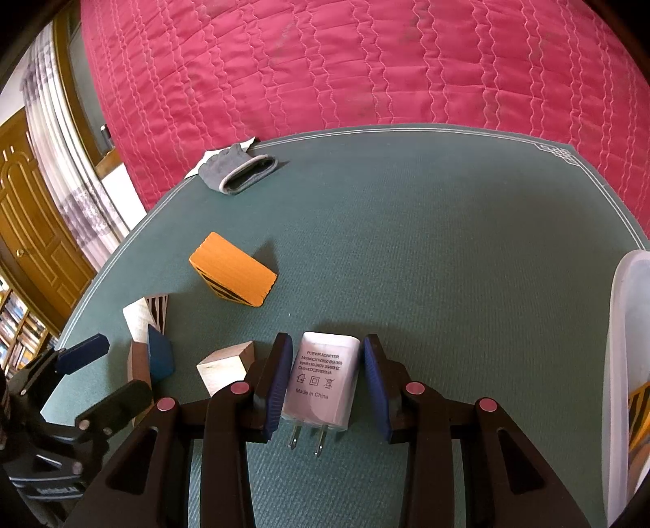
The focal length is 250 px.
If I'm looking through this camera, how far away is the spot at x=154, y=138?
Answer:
49.1 centimetres
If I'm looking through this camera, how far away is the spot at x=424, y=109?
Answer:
33.6 centimetres
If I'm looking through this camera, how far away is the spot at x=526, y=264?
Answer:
13.4 centimetres
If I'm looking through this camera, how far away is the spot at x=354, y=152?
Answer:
30.2 centimetres
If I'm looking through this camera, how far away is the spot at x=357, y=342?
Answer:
11.3 centimetres
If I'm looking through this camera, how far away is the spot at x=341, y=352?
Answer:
10.9 centimetres
